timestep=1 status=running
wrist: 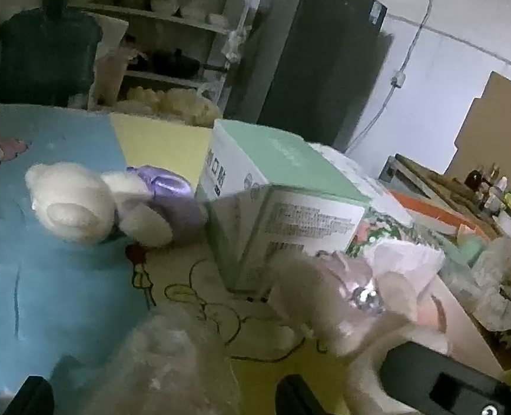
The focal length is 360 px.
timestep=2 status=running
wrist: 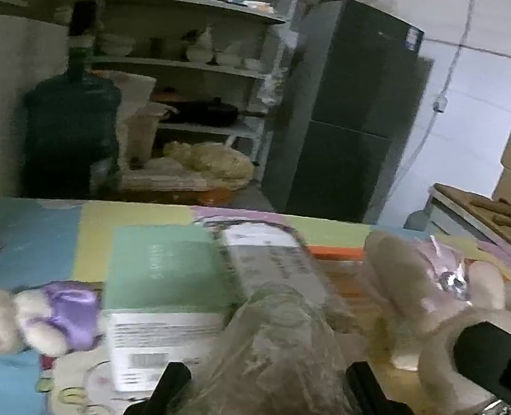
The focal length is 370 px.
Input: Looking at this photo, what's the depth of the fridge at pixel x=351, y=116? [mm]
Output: It's about 1966 mm away.
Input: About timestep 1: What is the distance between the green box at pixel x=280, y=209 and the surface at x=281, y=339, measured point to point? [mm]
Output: Around 63 mm.
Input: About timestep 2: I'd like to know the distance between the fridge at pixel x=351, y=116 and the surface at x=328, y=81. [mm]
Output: ~256 mm
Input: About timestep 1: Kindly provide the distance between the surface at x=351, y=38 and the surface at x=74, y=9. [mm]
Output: Somewhere around 1602 mm.
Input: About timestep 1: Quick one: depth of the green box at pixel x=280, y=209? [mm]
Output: 164 mm, roughly.
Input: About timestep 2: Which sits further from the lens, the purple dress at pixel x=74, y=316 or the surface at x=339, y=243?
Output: Farther: the surface at x=339, y=243
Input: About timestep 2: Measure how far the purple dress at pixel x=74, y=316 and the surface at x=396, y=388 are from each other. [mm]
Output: Around 223 mm.
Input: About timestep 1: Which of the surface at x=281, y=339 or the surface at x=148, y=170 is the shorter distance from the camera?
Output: The closer one is the surface at x=281, y=339.
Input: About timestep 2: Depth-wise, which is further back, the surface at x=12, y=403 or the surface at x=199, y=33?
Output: I'd go with the surface at x=199, y=33.
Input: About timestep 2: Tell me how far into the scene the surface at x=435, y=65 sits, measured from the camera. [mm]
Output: That's 1943 mm.
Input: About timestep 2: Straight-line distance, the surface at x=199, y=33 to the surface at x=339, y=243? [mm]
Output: I get 1797 mm.
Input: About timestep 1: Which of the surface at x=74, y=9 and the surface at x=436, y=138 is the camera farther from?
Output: Probably the surface at x=436, y=138.
